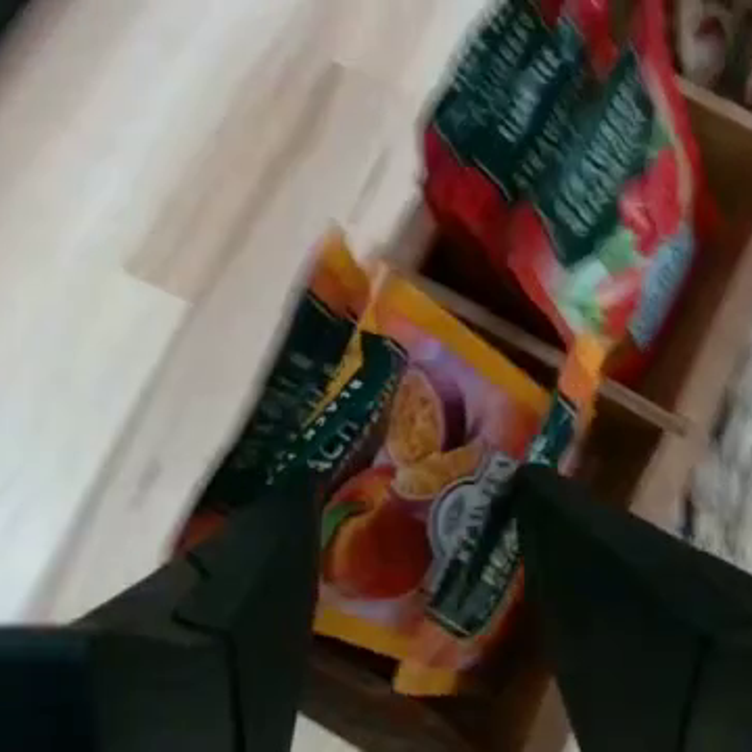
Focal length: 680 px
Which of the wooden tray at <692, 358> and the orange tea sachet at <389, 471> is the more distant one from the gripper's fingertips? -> the wooden tray
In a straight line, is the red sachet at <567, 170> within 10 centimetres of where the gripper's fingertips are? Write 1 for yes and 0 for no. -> 1
